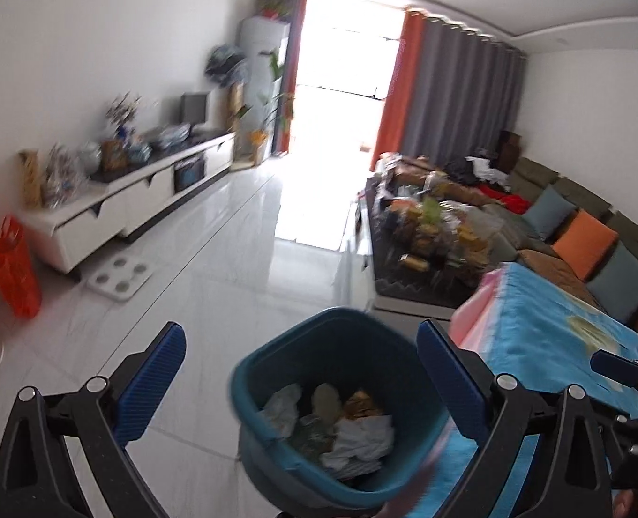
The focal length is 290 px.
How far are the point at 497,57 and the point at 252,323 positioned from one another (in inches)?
170.63

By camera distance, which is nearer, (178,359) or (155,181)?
(178,359)

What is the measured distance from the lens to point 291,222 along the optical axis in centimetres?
215.1

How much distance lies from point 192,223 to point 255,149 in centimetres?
170.8

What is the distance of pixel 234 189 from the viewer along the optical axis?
251.2cm

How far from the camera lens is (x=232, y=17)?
232.0 centimetres

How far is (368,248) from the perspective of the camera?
1.22 m

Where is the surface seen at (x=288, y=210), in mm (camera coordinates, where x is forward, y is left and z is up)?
(2331, 252, 397)

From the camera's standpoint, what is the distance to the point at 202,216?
196.4 centimetres

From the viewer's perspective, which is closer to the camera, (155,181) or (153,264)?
(153,264)

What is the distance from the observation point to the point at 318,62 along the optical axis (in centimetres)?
323.9

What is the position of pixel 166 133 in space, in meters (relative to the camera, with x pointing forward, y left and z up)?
(1.875, 1.185, 0.976)

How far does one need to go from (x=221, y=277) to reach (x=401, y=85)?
3274 millimetres

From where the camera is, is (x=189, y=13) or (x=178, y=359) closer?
(x=178, y=359)

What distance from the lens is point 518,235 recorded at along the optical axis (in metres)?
1.68

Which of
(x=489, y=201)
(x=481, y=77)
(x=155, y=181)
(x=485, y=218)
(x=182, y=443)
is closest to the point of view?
(x=182, y=443)

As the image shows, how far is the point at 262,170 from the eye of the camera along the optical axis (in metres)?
3.15

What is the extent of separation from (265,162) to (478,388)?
3.67 meters

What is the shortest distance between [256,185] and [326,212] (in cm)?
79.9

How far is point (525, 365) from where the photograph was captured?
0.23m

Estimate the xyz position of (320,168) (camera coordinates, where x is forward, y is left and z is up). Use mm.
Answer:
(3596, -33, 1166)

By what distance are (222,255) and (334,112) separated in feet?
9.63

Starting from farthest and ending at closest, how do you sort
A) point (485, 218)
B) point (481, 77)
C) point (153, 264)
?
point (481, 77) > point (153, 264) > point (485, 218)
